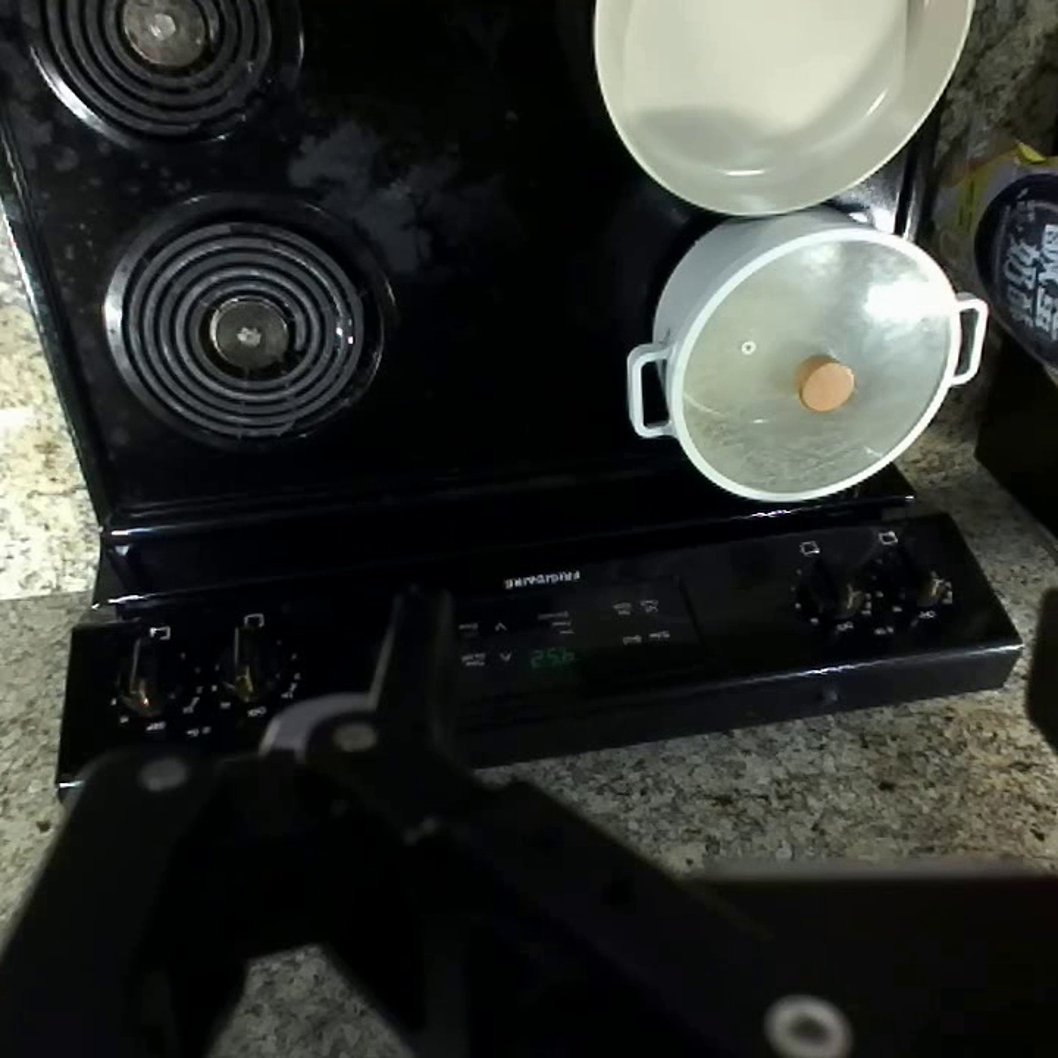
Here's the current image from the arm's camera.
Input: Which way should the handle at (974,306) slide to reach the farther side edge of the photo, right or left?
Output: Left
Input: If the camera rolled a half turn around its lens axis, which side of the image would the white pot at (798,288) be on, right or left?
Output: Left
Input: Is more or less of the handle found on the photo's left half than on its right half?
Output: Less
